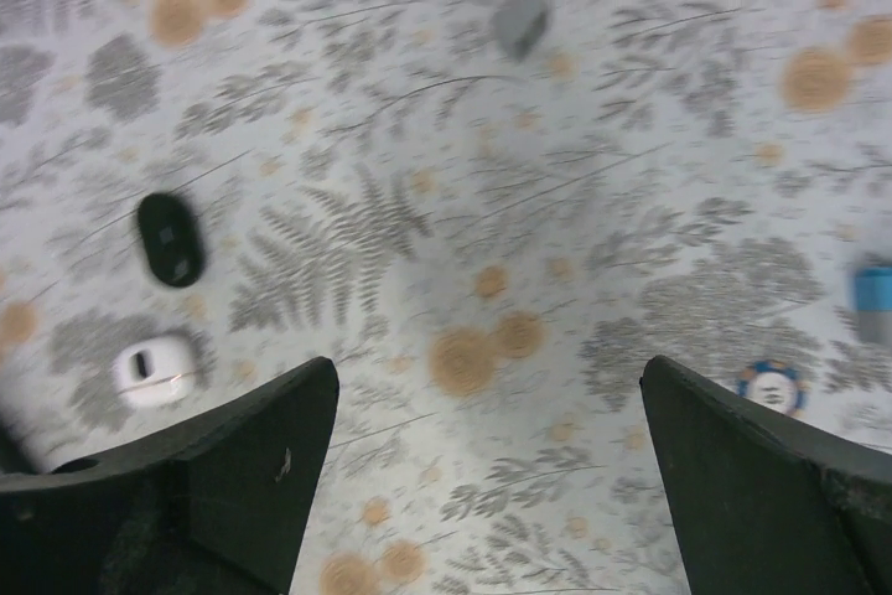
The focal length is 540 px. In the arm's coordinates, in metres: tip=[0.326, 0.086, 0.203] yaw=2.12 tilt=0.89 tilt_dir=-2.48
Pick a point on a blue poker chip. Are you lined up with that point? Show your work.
Blue poker chip: pixel (773, 387)
Spot straight below the gripper: (535, 335)
Error right in the image ≈ 0.147 m
Error up in the image ≈ -0.032 m
Image right, in the arm's axes = (cos(yaw), sin(yaw)) = (cos(2.12), sin(2.12)) = (-0.522, 0.853)
Image up, in the arm's axes = (-sin(yaw), cos(yaw)) = (-0.853, -0.522)
Move = error right × image right + error up × image up = 0.147 × (-0.522, 0.853) + (-0.032) × (-0.853, -0.522) = (-0.049, 0.142) m
New position = tip + move = (0.326, 0.086) + (-0.049, 0.142) = (0.277, 0.228) m
Distance to move = √((-0.049)² + 0.142²) = 0.150 m
Lined up (within 0.02 m)? 0.150 ≥ 0.02, so no
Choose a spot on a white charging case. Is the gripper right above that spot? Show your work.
White charging case: pixel (153, 362)
Spot straight below the gripper: (535, 335)
Error right in the image ≈ -0.255 m
Error up in the image ≈ -0.018 m
Image right, in the arm's axes = (cos(yaw), sin(yaw)) = (cos(2.12), sin(2.12)) = (-0.522, 0.853)
Image up, in the arm's axes = (-sin(yaw), cos(yaw)) = (-0.853, -0.522)
Move = error right × image right + error up × image up = -0.255 × (-0.522, 0.853) + (-0.018) × (-0.853, -0.522) = (0.148, -0.208) m
New position = tip + move = (0.326, 0.086) + (0.148, -0.208) = (0.474, -0.122) m
Distance to move = √(0.148² + (-0.208)²) = 0.255 m
Lined up (within 0.02 m)? 0.255 ≥ 0.02, so no
